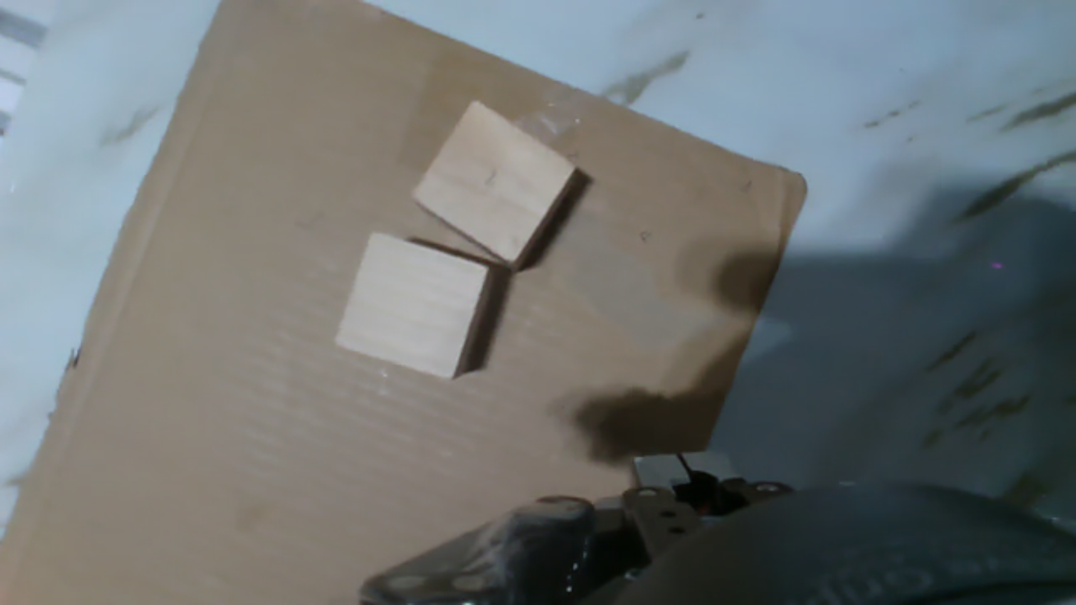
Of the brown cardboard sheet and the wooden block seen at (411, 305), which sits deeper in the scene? It's the brown cardboard sheet.
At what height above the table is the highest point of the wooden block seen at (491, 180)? Its top is 55 millimetres up.
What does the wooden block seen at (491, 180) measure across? I'd estimate 51 millimetres.
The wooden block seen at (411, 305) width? Best guess: 49 millimetres.
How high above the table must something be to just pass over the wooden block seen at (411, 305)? Its top is 55 millimetres up.
